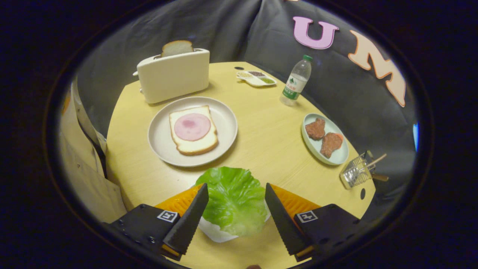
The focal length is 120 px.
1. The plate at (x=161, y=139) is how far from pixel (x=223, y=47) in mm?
840
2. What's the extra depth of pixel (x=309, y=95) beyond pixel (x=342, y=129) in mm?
84
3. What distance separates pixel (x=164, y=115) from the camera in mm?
255
